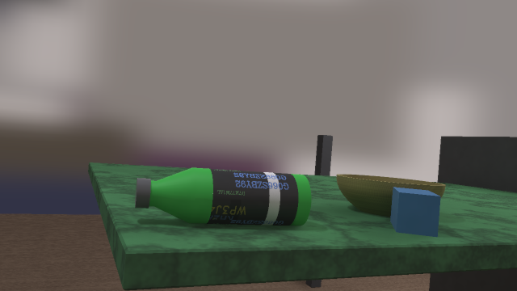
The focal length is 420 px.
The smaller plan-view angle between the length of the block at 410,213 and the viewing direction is 13 deg.
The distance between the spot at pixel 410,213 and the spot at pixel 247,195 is 19 centimeters.
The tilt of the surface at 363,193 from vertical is 30 deg.
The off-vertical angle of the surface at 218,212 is 26 deg.
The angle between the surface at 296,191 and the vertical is 24 deg.
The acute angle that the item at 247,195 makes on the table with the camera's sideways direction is 18 deg.
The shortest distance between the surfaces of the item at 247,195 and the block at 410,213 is 11 centimeters.
